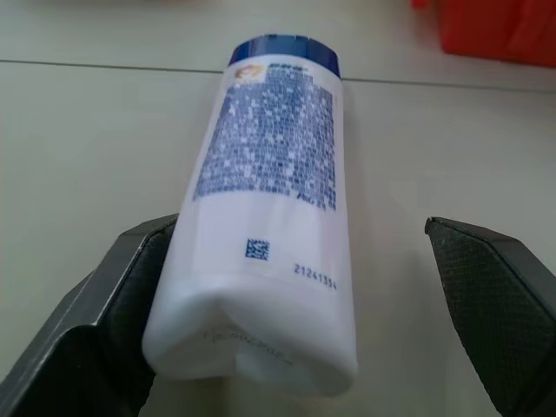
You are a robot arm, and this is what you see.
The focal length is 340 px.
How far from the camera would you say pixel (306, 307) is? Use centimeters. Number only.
7
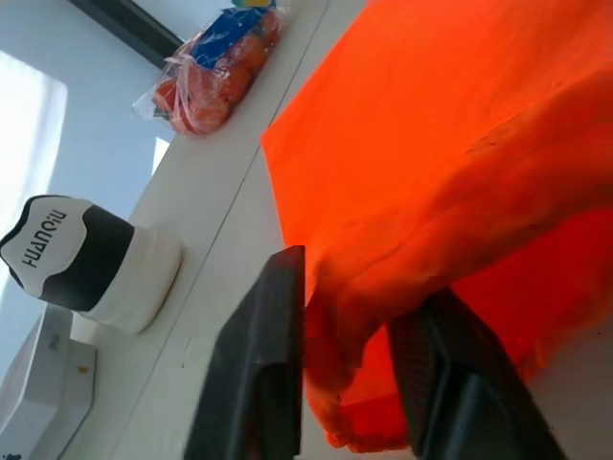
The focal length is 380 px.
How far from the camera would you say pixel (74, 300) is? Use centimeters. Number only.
30
